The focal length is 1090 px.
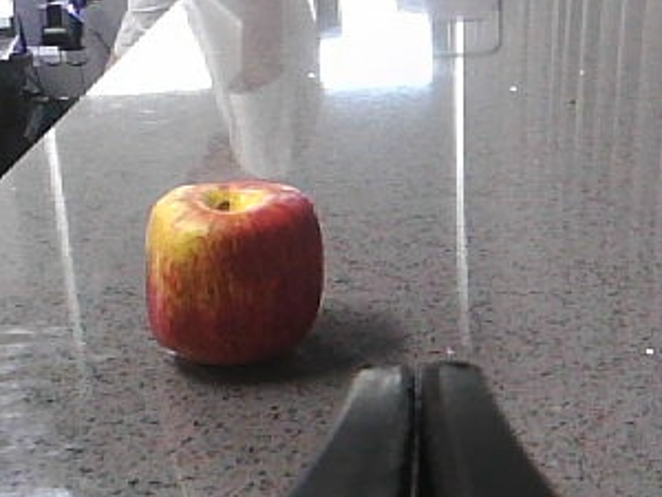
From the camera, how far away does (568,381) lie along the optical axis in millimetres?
412

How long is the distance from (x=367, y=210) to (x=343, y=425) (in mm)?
505

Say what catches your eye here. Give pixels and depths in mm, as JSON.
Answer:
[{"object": "apple", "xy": [235, 272], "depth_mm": 407}]

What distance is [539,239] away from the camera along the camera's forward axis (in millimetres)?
550

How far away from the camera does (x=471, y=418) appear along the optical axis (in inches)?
4.18

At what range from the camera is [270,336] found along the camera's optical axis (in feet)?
1.382

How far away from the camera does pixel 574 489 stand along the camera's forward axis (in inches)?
13.78

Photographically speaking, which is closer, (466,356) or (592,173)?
(466,356)

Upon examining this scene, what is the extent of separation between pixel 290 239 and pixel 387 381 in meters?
0.299

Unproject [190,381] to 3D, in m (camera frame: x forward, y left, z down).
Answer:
(0.434, 0.054, 0.051)

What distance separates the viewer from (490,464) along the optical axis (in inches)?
3.83

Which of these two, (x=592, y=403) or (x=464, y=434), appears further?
(x=592, y=403)

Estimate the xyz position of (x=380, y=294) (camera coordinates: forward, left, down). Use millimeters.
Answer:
(499, -23, 21)

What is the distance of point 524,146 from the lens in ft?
2.298

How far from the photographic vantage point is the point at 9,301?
52.1 cm

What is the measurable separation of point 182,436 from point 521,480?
1.027 feet

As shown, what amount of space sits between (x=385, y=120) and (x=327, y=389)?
0.398 m

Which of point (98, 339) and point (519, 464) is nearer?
point (519, 464)
